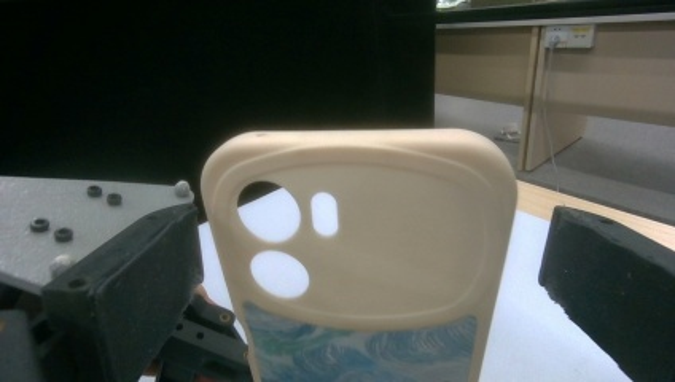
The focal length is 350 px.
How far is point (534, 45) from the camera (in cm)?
146.2
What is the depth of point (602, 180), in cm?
160.6
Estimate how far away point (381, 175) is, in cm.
6.6
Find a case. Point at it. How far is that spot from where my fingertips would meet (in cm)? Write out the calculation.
Where the fingertips would meet: pixel (364, 211), depth ≈ 11.2 cm
Case: pixel (358, 247), depth ≈ 7.6 cm
Forward = object depth − fingertip depth = 7.6 − 11.2 = -3.6 cm
Right of the fingertips ≈ -0.4 cm
Down from the fingertips ≈ 0.6 cm
Total distance = √(forward² + right² + down²) = √((-3.6)² + (-0.4)² + 0.6²) = 3.7 cm
